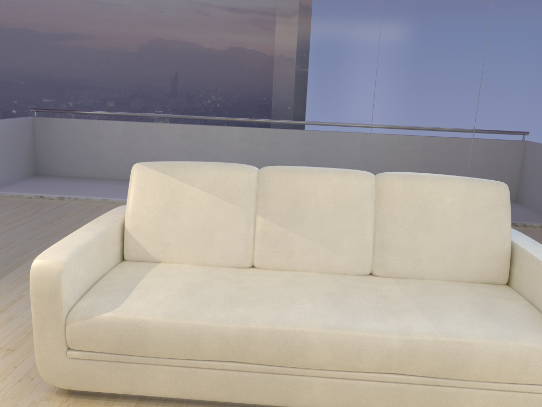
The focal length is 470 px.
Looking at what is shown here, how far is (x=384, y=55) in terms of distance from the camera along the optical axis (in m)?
4.49

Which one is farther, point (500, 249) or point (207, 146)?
point (207, 146)

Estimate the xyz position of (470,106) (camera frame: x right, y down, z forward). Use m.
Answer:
(1.94, -0.94, 4.55)

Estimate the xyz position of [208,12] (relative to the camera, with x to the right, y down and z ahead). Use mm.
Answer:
(-1301, -3959, 9740)

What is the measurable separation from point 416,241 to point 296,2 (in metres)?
3.07

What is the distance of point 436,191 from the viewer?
2237 millimetres

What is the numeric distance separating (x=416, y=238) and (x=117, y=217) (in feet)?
4.78

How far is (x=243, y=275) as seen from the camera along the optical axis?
2.18 meters

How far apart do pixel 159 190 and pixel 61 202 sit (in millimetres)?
3063

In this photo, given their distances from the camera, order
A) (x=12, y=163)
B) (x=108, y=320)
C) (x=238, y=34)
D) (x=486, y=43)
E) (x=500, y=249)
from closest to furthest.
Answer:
(x=108, y=320) → (x=500, y=249) → (x=486, y=43) → (x=12, y=163) → (x=238, y=34)

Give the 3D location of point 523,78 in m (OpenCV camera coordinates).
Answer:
(2.40, -1.19, 4.46)

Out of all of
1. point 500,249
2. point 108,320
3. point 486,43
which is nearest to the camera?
point 108,320

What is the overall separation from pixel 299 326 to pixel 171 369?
1.71ft

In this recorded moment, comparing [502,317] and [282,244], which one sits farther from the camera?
[282,244]

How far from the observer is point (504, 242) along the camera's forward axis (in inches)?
86.4

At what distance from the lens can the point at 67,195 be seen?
504 centimetres

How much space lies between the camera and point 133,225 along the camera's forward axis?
2281 millimetres

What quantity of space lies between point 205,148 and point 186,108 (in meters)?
4.30

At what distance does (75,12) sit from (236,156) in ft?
15.5

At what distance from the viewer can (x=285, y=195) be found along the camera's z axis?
2265 millimetres

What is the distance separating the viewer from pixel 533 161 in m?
4.63

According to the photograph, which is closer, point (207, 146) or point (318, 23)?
point (318, 23)

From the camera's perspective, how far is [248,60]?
34.6ft
